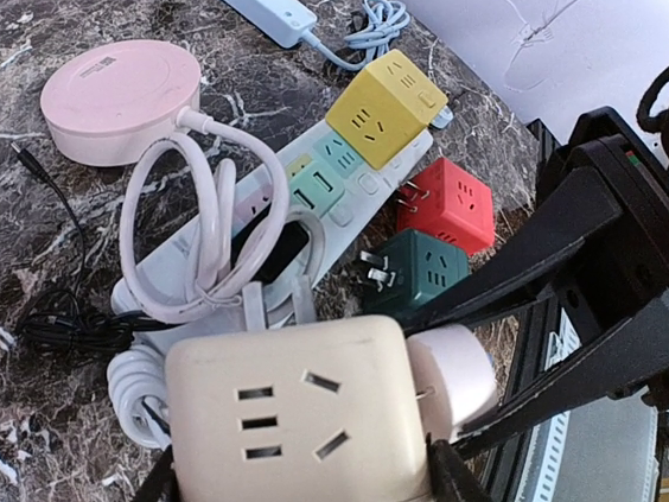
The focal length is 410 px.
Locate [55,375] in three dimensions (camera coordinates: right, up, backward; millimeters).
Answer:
(-146, -66, -172)

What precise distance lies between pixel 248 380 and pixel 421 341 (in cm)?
4.9

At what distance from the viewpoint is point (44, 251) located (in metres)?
0.190

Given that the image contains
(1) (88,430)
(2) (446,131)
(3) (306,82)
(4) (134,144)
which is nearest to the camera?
(1) (88,430)

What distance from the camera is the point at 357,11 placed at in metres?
0.456

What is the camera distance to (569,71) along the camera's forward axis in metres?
0.564

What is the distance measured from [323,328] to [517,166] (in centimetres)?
51.5

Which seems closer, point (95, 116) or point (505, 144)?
point (95, 116)

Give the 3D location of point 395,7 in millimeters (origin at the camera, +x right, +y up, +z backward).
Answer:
(84, 319, -468)

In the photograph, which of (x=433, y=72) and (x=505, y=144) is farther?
(x=505, y=144)

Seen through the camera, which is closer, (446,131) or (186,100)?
(186,100)

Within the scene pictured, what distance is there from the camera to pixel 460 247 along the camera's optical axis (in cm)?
31.4

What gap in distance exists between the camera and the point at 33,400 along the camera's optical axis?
16.1 centimetres

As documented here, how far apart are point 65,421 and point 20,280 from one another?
81 mm

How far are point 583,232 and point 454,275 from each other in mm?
172

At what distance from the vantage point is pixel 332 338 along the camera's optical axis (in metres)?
0.087

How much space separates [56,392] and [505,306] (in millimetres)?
216

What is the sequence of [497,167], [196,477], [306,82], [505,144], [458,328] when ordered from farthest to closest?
[505,144] > [497,167] > [306,82] > [458,328] > [196,477]

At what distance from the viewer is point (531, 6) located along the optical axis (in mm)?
513

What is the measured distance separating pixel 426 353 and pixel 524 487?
331 mm

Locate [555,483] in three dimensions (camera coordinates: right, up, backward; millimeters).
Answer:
(239, -245, -342)

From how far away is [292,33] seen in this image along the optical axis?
0.336 metres

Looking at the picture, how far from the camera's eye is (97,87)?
198 millimetres
